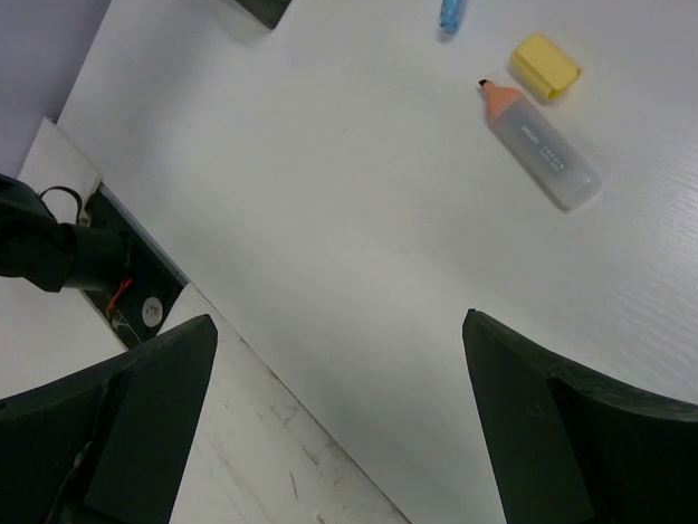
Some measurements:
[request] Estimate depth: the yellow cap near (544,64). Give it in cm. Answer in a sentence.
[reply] The distance from the camera to the yellow cap near (544,64) is 25.8 cm.
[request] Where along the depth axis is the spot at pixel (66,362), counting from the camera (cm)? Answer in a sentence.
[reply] From where the picture was taken, the spot at pixel (66,362) is about 50.6 cm away.
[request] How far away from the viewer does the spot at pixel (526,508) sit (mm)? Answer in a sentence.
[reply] Looking through the camera, the spot at pixel (526,508) is about 96 mm away.
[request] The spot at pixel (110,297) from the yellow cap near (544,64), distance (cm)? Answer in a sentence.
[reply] As the crow flies, the spot at pixel (110,297) to the yellow cap near (544,64) is 44.7 cm.
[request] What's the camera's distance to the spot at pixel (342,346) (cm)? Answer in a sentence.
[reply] Measured from the camera, the spot at pixel (342,346) is 32.0 cm away.
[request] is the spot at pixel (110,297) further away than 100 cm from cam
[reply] No.
